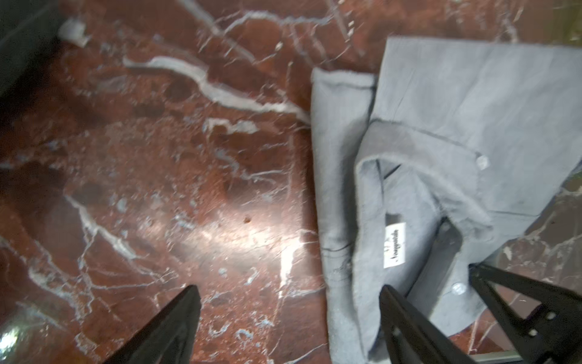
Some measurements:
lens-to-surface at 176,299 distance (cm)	8
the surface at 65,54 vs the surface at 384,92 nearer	surface at 65,54
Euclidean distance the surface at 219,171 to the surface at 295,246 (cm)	9
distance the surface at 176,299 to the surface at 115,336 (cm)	12
